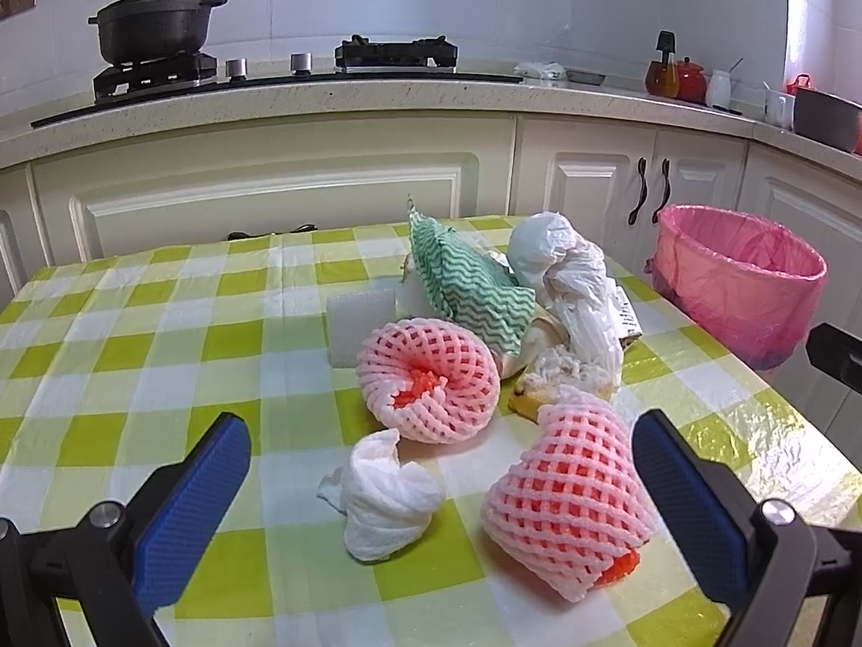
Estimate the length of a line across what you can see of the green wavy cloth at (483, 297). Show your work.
Actual size ≈ 11.0 cm
Edges: (410, 243), (527, 330)
Apparent size = √((527 − 410)² + (330 − 243)²) = 146 px
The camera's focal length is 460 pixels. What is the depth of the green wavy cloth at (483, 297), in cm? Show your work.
Distance = focal length × actual size / apparent size = 460 × 11.0 / 146 = 34.7 cm
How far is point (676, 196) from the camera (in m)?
0.840
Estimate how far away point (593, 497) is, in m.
0.187
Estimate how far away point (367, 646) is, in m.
0.173
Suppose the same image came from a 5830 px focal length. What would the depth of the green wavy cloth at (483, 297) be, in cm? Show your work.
Distance = focal length × actual size / apparent size = 5830 × 11.0 / 146 = 439.2 cm
